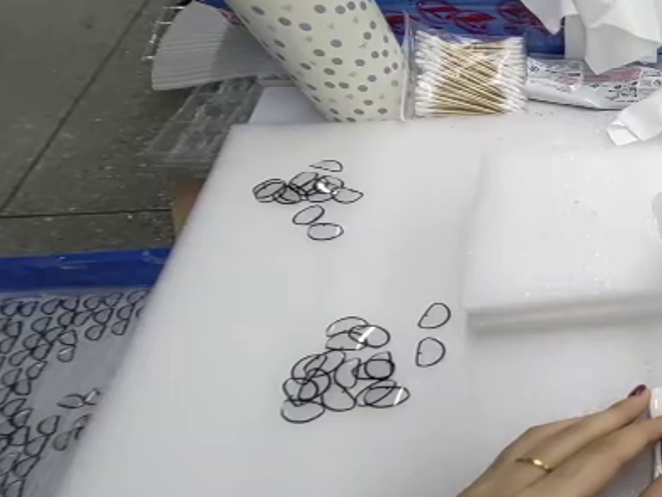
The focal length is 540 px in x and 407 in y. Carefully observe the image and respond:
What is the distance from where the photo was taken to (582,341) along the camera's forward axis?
0.266 m

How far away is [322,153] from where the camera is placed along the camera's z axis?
17.01 inches

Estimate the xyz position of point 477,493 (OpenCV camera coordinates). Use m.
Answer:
(0.042, 0.117, 0.199)

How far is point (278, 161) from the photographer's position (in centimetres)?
43.6

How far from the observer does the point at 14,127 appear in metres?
2.028

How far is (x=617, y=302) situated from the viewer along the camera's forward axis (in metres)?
0.243

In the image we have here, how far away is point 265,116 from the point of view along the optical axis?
1.696 ft

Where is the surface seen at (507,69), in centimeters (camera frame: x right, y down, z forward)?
(10.8, -17.2, 40.5)

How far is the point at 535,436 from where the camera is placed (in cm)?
21.9

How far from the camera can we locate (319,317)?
34.2 centimetres

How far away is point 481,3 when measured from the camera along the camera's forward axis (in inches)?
15.87

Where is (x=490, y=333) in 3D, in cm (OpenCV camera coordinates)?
(6.8, 5.7, 28.9)
